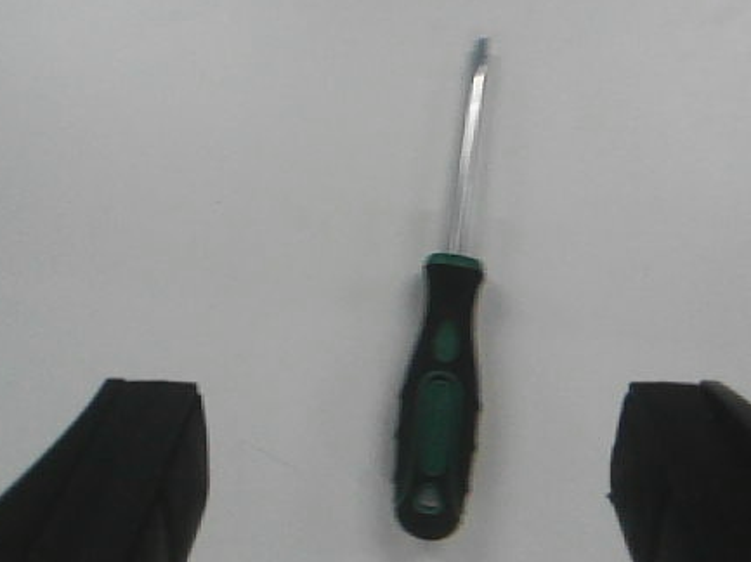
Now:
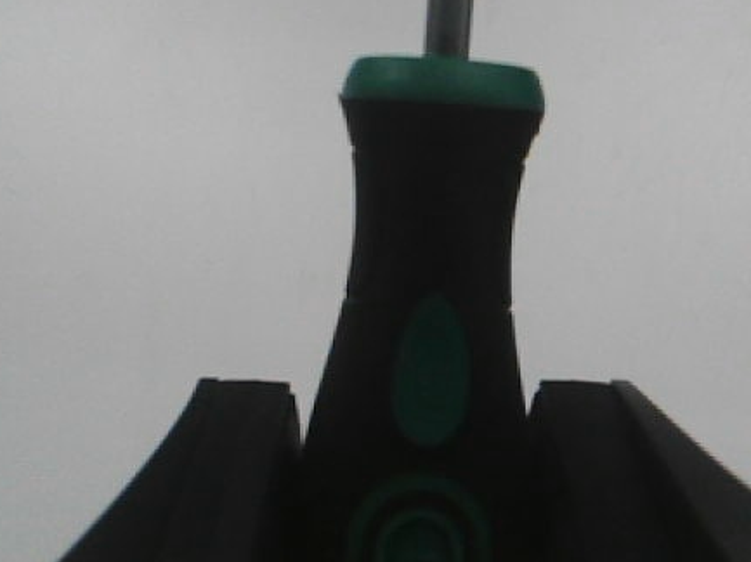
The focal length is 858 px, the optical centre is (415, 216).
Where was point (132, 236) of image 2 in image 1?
[152, 178]
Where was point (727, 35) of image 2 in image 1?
[688, 19]
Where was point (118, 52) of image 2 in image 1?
[141, 11]
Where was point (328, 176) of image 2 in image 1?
[328, 131]
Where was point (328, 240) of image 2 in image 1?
[326, 188]
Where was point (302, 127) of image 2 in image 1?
[306, 86]
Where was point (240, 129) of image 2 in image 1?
[250, 85]
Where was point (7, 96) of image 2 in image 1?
[40, 46]
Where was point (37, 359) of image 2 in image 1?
[67, 282]
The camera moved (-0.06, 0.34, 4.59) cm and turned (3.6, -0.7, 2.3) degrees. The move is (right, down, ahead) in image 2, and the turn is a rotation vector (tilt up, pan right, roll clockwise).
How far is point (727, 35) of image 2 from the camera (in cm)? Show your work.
Same point in image 1: (688, 19)
Lens distortion: small
Corrected for the turn = (688, 19) rotated by (-3.6, 0.7, -2.3) degrees = (689, 64)
Parallax in x = 689 - 727 = -38 px
Pixels from centre = 689 - 415 = 274 px
Depth = (focal length · move right - pixels from centre · move ahead) / parallax = (858 · (-0.06) - 274 · 4.59) / (-38) = (-51.48 - 1257.66) / (-38) = -1309.14 / (-38) = 34.5 cm
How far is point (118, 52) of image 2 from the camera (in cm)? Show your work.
Same point in image 1: (141, 11)
Lens distortion: small
Corrected for the turn = (141, 11) rotated by (-3.6, 0.7, -2.3) degrees = (149, 79)
Parallax in x = 149 - 118 = 31 px
Pixels from centre = 149 - 415 = -266 px
Depth = (focal length · move right - pixels from centre · move ahead) / parallax = (858 · (-0.06) - (-266) · 4.59) / 31 = (-51.48 - (-1220.94)) / 31 = 1169.46 / 31 = 37.7 cm
